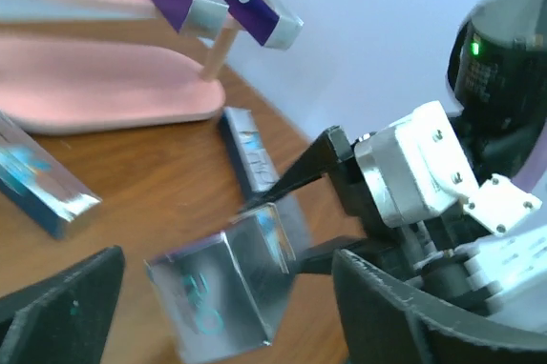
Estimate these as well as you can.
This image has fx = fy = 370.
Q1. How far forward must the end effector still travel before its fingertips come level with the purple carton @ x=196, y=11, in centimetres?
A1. 29.8 centimeters

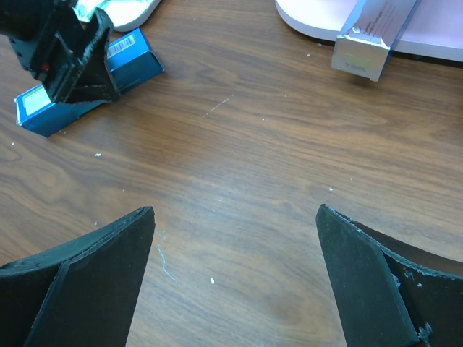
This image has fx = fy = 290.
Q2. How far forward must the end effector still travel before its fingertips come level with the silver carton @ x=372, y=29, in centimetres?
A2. 16.8 centimeters

